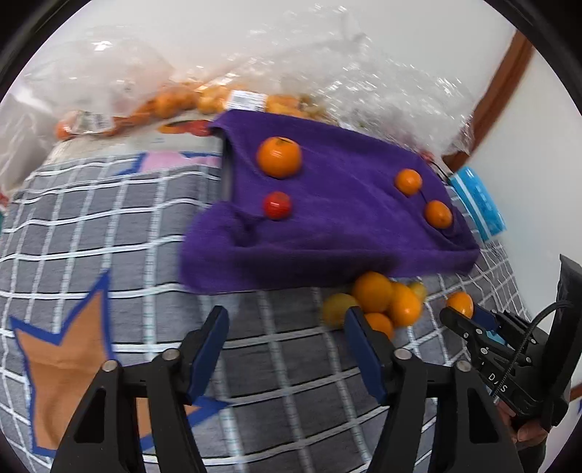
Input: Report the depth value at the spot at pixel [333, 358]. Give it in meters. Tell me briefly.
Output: The depth is 0.146 metres.
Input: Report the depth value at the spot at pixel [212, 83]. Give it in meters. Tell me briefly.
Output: The depth is 0.254 metres.
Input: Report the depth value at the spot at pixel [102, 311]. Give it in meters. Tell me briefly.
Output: The depth is 0.111 metres.
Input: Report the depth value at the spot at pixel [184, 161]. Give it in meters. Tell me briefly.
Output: The depth is 0.205 metres.
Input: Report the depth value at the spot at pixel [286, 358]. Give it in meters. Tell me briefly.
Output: The depth is 0.137 metres.
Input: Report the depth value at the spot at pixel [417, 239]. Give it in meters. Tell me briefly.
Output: The depth is 0.239 metres.
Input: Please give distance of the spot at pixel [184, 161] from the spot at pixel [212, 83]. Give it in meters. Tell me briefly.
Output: roughly 0.166 metres
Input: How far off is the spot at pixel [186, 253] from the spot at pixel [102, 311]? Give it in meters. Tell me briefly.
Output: Close to 0.079 metres.
